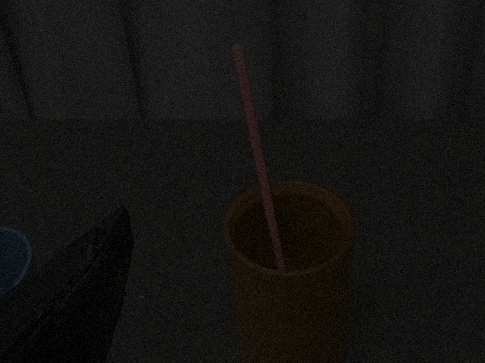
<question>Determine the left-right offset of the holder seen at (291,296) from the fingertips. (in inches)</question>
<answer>left 0.3</answer>
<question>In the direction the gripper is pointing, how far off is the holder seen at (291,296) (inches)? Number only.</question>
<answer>4.7</answer>
